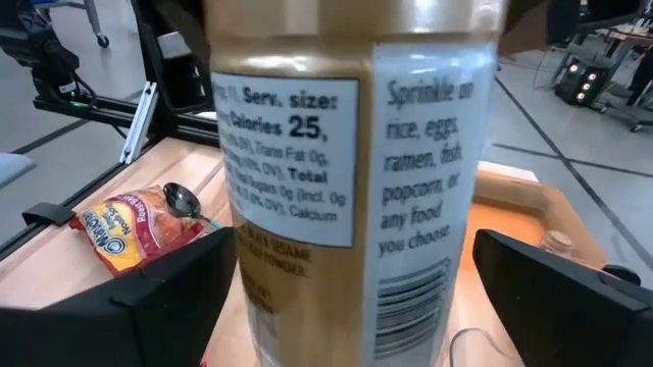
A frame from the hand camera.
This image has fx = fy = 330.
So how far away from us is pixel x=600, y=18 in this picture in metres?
~0.12 m
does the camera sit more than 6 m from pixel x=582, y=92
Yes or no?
no
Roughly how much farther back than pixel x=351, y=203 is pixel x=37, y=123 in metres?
~2.06 m
